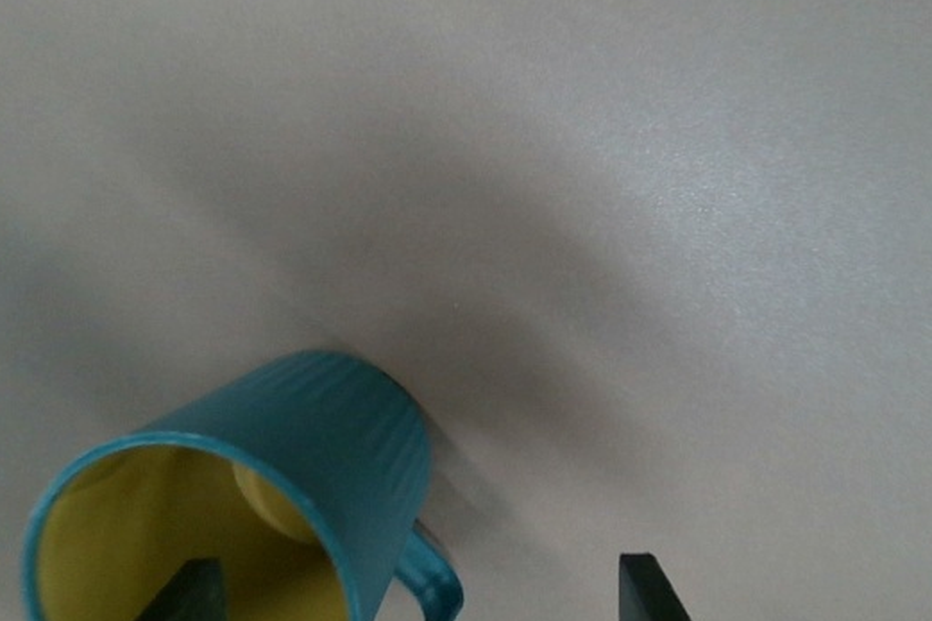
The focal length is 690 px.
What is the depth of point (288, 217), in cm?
22.6
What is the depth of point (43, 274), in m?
0.24
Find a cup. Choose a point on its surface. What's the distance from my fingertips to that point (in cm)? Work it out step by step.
Where the fingertips would meet: pixel (422, 569), depth ~ 16.4 cm
Cup: pixel (290, 475), depth ~ 15.5 cm
Ahead = object depth - fingertip depth = 15.5 - 16.4 = -0.9 cm
Right of the fingertips ~ -2.9 cm
Down from the fingertips ~ -2.4 cm
Total distance = sqrt(ahead**2 + right**2 + down**2) = sqrt((-0.9)**2 + (-2.9)**2 + (-2.4)**2) = 3.9 cm
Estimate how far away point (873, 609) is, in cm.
21.8
